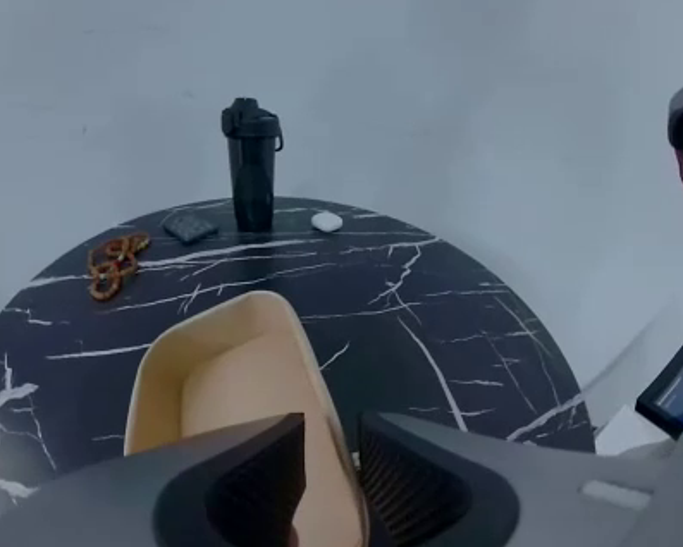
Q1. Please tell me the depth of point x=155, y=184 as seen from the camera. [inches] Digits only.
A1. 18.7

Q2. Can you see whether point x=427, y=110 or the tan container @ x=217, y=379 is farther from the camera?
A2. point x=427, y=110

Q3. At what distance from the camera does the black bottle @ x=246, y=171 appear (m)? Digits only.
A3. 0.393

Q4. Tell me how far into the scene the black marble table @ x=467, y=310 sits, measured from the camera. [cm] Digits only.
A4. 34.2

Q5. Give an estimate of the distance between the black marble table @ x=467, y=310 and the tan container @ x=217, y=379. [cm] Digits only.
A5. 32.0

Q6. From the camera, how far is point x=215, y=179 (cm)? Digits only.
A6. 60.2

